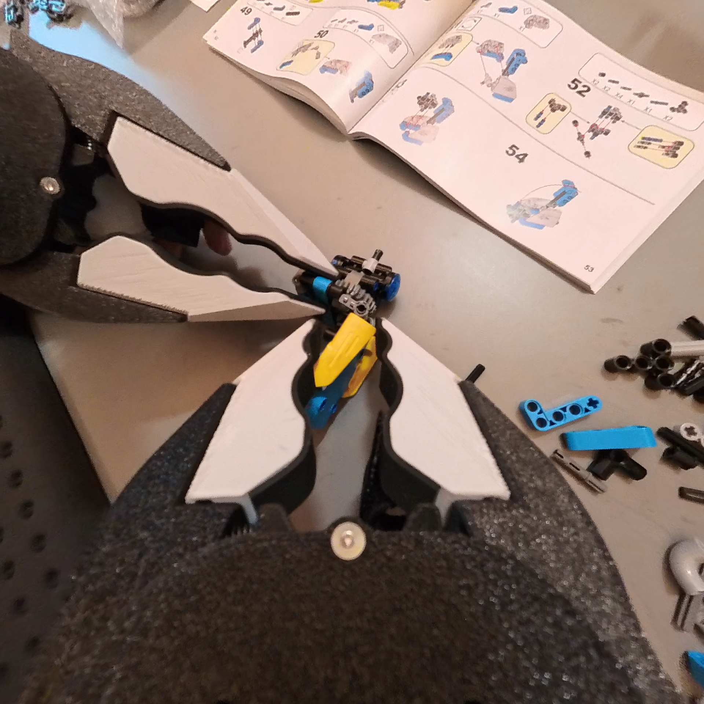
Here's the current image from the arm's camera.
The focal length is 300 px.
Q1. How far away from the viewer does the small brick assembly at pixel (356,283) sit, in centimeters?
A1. about 14.8 cm

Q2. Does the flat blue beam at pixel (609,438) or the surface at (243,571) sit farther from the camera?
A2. the flat blue beam at pixel (609,438)

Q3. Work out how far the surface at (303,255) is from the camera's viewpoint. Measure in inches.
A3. about 5.5 in

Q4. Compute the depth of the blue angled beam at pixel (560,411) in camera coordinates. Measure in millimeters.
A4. about 140 mm

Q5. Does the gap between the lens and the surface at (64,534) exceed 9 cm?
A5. yes

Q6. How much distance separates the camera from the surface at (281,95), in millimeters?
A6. about 229 mm

